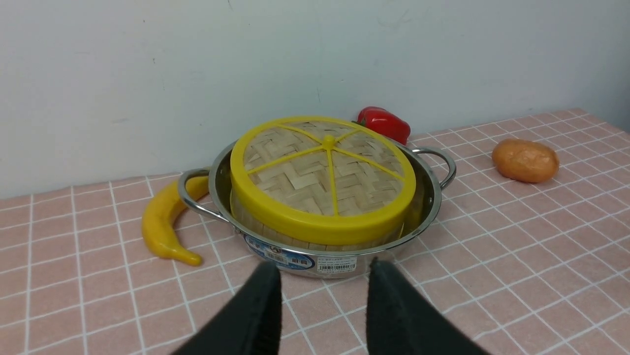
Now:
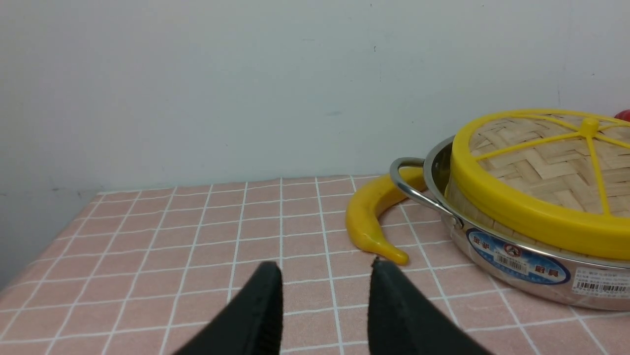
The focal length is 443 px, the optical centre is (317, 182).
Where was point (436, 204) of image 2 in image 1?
[217, 215]
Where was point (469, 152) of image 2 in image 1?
[243, 165]
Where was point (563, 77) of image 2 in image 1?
[321, 83]
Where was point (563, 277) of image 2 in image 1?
[310, 264]
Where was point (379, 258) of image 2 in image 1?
[177, 263]
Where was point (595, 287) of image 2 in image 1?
[331, 267]
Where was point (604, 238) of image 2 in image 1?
[334, 233]
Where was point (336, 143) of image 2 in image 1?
[127, 148]
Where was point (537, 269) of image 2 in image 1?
[293, 260]
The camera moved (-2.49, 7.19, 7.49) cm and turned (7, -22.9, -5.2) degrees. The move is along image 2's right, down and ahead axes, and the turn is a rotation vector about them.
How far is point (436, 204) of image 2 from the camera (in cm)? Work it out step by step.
Same point in image 1: (217, 215)
Lens distortion: small
Without the rotation = (217, 215) rotated by (-7, 22.9, 5.2) degrees = (391, 269)
Parallax in y = 269 - 204 = 65 px
Pixels from centre = 269 - 182 = 87 px
Depth = (focal length * move down - pixels from centre * move ahead) / parallax = (443 * 7.19 - 87 * 7.49) / 65 = (3185.17 - 651.63) / 65 = 2533.54 / 65 = 39.0 cm
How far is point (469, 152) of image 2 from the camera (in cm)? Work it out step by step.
Same point in image 1: (243, 165)
Lens distortion: small
Without the rotation = (243, 165) rotated by (-7, 22.9, 5.2) degrees = (422, 222)
Parallax in y = 222 - 152 = 70 px
Pixels from centre = 222 - 182 = 40 px
Depth = (focal length * move down - pixels from centre * move ahead) / parallax = (443 * 7.19 - 40 * 7.49) / 70 = (3185.17 - 299.6) / 70 = 2885.57 / 70 = 41.2 cm
